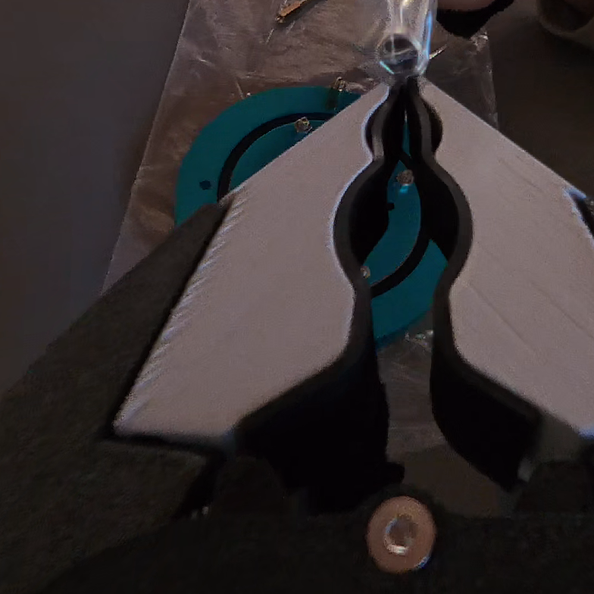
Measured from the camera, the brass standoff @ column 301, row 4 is 12.6 in away.
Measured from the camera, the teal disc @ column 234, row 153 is 10.1 in away.
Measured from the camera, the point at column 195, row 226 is 3.7 in away.
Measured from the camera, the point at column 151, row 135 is 11.0 in away.
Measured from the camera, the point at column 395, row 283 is 9.7 in away.
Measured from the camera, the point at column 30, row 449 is 2.9 in away.
